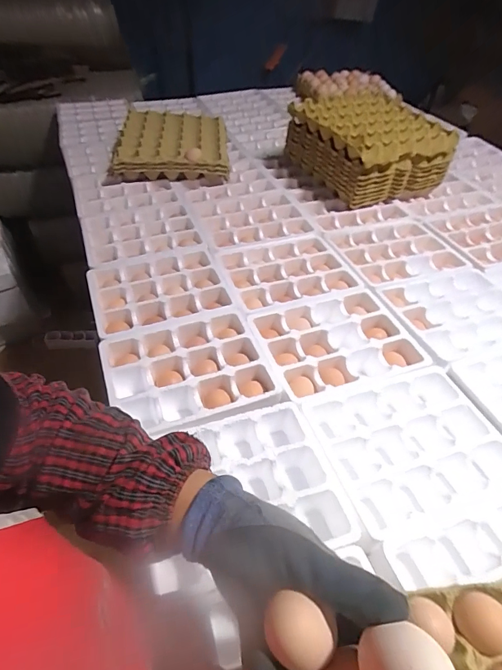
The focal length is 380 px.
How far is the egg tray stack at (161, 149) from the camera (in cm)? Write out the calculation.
Edges: (113, 146), (227, 146)
Actual size ≈ 30.6 cm
Apparent size = 227 − 113 = 114 px
Distance = focal length × actual size / apparent size = 380 × 30.6 / 114 = 102.0 cm
